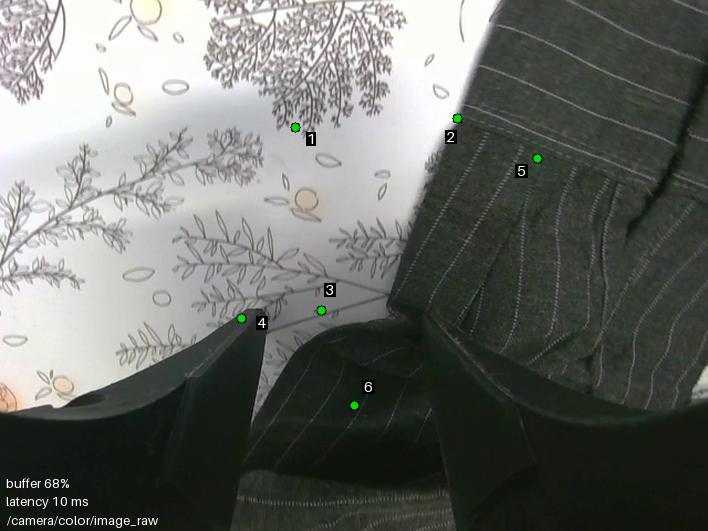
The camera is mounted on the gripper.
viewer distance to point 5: 0.13 m
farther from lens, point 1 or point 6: Point 6
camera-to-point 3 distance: 0.15 m
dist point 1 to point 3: 0.06 m
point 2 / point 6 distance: 0.10 m
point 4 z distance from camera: 0.14 m
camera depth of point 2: 0.13 m
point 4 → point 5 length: 0.10 m
